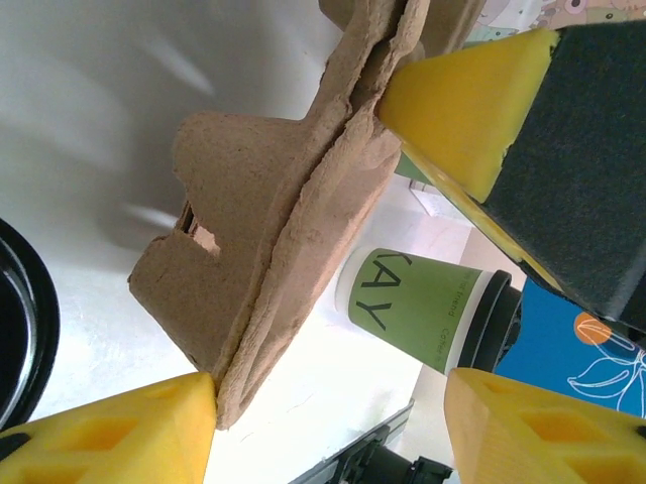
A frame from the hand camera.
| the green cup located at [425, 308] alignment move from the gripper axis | 7 cm to the right / 8 cm down |
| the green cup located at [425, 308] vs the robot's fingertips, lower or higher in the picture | higher |
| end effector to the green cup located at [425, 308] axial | 15 cm |
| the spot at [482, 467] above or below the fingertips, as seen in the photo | below |
